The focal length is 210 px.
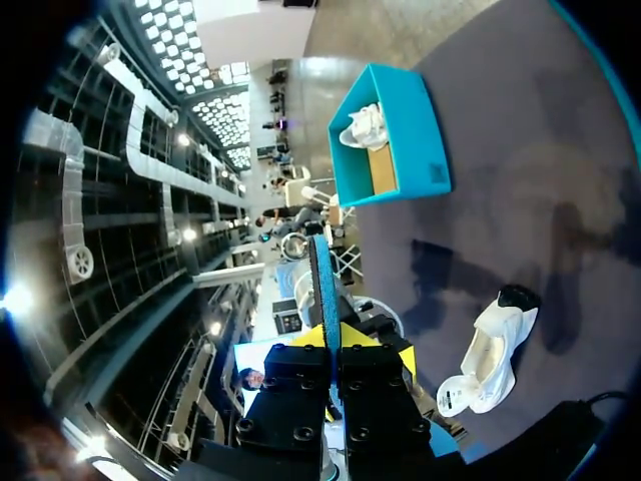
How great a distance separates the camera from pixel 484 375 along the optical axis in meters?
0.261

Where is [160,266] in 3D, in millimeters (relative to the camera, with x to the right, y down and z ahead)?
(-4683, 527, 4243)

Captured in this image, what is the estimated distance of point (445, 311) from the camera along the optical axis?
1.536ft

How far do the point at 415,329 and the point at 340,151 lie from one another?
25.50 inches

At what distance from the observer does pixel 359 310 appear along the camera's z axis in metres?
0.323

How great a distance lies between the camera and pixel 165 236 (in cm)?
438.1

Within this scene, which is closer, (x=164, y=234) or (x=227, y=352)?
(x=164, y=234)

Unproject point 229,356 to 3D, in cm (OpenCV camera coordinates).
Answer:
(-333.2, 349.3, 546.1)

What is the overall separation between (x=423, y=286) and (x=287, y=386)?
1.826 ft

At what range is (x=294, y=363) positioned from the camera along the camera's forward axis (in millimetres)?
75

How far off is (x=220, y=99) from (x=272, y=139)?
2693mm

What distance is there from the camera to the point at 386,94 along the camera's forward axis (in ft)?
1.069

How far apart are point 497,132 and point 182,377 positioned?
640.5 cm

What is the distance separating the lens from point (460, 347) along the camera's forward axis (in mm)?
412

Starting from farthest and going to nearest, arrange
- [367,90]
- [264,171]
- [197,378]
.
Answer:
[264,171], [197,378], [367,90]

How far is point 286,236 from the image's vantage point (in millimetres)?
3362

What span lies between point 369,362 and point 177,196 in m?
7.172

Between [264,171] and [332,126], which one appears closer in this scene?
[332,126]

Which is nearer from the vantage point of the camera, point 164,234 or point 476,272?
point 476,272

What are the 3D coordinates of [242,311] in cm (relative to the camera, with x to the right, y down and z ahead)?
(-309.1, 218.1, 641.1)

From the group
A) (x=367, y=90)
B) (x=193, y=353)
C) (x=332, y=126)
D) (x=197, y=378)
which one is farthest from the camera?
(x=193, y=353)

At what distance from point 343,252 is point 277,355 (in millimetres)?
3412

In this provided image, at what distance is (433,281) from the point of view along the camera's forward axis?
19.90 inches
